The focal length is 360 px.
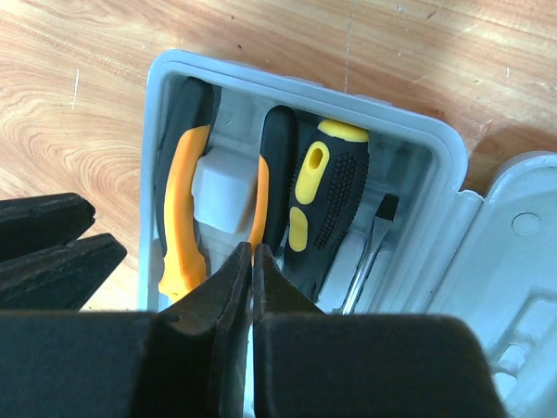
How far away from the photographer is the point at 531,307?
0.133 m

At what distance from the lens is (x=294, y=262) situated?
5.58 inches

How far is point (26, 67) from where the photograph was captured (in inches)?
7.66

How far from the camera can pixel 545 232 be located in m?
0.123

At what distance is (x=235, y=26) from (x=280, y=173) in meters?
0.063

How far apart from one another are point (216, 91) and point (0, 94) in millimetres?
162

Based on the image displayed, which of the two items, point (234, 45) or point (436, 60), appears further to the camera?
point (234, 45)

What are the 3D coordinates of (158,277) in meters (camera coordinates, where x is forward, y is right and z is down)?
(0.184, -0.062, 0.035)

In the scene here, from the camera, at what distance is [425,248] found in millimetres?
125

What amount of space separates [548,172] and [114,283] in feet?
0.772

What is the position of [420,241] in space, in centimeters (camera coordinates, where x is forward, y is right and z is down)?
(12.4, 4.9, 1.1)

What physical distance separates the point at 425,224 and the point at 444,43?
0.061 metres

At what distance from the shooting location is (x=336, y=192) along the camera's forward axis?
0.405 ft

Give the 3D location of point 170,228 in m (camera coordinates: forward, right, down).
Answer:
(0.158, -0.047, 0.009)

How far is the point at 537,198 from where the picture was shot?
118 mm

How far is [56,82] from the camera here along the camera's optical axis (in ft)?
0.624

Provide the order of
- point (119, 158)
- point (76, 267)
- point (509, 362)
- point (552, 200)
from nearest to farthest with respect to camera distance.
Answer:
point (76, 267) < point (552, 200) < point (509, 362) < point (119, 158)

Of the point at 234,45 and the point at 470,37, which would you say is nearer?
the point at 470,37

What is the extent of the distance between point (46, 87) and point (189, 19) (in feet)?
0.335

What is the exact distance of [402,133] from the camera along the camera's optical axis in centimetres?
11.2

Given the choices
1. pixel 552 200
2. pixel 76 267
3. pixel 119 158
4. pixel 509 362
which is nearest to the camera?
pixel 76 267

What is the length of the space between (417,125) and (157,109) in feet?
0.319

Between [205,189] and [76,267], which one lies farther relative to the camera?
[205,189]
